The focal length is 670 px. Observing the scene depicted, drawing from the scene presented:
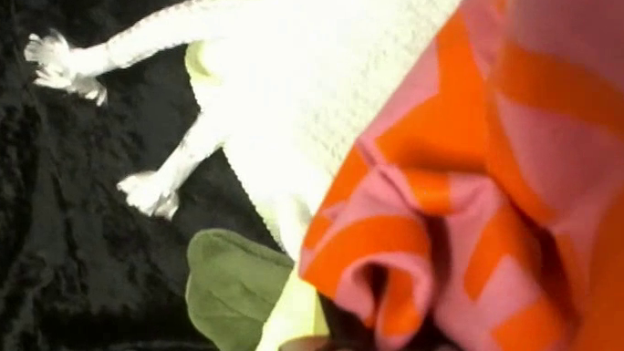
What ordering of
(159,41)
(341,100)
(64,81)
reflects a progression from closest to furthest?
(341,100)
(159,41)
(64,81)

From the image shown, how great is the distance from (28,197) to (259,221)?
0.130 m

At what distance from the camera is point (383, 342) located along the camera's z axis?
0.476 feet

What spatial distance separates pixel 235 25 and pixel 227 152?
4.8 cm

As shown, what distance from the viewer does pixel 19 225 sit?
0.323 metres

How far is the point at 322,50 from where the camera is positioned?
0.714 ft

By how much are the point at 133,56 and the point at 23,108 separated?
0.091 metres

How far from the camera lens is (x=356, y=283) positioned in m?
0.151

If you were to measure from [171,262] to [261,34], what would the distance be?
11.2cm

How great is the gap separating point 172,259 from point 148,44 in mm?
93

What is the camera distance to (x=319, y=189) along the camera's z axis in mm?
225

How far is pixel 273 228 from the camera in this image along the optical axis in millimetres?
254

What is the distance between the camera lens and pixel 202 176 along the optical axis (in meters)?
0.272

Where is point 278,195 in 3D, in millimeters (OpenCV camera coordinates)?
(-12, 7, 241)

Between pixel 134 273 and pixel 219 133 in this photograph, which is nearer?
pixel 219 133

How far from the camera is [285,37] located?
0.735 ft

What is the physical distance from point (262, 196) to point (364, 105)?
0.059 m

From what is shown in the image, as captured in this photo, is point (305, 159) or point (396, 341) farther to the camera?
point (305, 159)

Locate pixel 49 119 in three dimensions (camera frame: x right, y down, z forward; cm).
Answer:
(-12.2, -2.6, 30.3)

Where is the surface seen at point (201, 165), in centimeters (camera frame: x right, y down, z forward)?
(-4.5, -0.4, 27.1)

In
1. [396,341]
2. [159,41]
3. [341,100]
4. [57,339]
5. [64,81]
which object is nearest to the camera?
[396,341]

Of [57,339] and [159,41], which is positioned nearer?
[159,41]

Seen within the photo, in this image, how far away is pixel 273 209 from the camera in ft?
0.815
